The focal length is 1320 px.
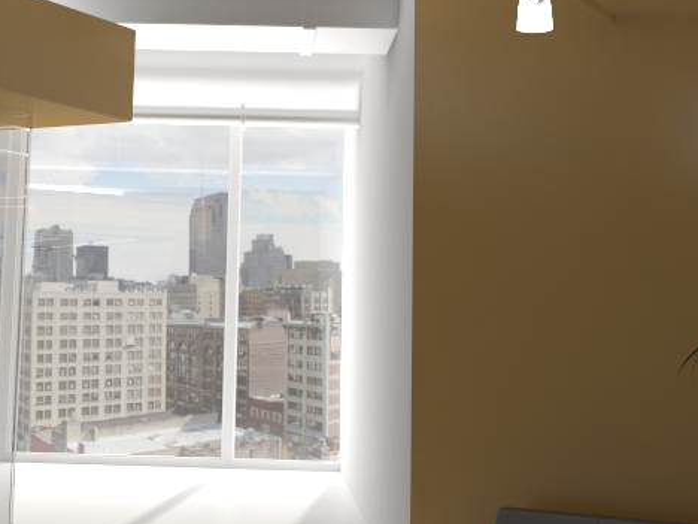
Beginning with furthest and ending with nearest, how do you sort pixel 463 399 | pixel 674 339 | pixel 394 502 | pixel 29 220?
1. pixel 29 220
2. pixel 394 502
3. pixel 463 399
4. pixel 674 339

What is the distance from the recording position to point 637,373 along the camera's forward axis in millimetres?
8287

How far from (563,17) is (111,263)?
31.2 ft

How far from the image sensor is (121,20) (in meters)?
10.1

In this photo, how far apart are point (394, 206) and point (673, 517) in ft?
10.7

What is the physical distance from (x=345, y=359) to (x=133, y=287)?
288 centimetres

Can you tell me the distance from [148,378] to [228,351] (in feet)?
3.53

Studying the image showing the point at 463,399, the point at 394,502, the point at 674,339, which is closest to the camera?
the point at 674,339

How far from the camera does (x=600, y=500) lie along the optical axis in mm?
8354

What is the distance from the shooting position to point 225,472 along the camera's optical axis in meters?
16.4

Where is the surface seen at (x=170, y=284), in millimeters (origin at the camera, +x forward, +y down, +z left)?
(16891, 287, 2281)

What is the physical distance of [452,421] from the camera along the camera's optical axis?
8.80m

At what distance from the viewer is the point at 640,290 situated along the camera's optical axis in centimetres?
830

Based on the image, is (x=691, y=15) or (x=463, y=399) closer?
(x=691, y=15)

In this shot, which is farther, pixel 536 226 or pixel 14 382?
pixel 14 382

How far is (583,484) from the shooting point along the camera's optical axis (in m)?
8.40

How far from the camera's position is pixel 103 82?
943cm

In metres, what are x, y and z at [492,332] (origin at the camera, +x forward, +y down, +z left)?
(8.71, 0.44, -0.92)

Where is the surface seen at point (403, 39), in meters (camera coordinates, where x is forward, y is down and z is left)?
(9.80, -1.65, -0.41)

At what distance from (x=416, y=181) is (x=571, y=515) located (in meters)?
2.37

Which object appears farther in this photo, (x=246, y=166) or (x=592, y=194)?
(x=246, y=166)

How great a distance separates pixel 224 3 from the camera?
10.1 m

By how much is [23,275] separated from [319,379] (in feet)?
26.0
